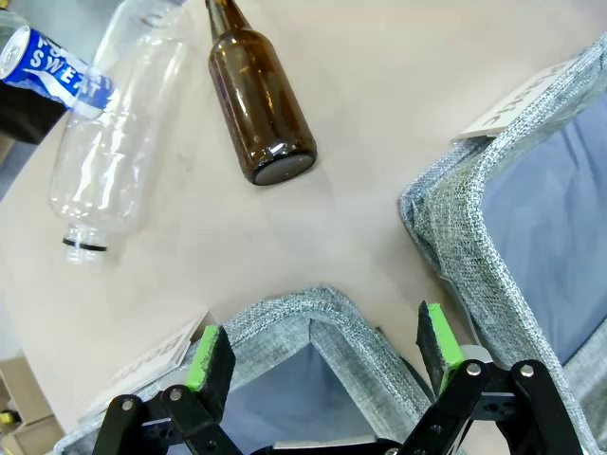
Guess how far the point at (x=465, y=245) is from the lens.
13.6 cm from the camera.
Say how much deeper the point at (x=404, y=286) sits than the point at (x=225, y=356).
My estimate is 11.3 cm.
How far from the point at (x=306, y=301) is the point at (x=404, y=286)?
About 9.5 cm.
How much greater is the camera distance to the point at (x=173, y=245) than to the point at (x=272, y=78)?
by 4.8 cm
